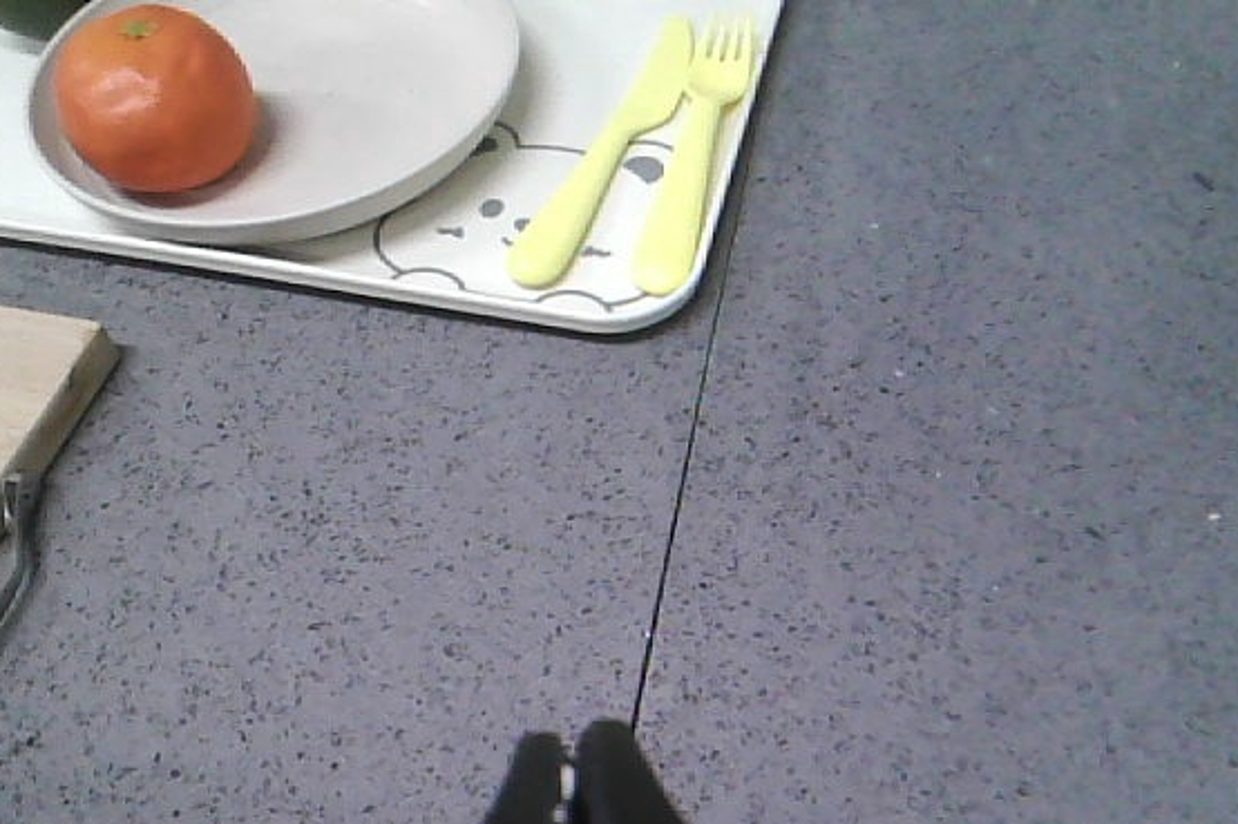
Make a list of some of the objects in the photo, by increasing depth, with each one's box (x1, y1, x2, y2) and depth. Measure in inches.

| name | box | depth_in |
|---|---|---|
| yellow plastic knife | [507, 16, 693, 288] | 15.8 |
| yellow plastic fork | [632, 18, 755, 295] | 18.0 |

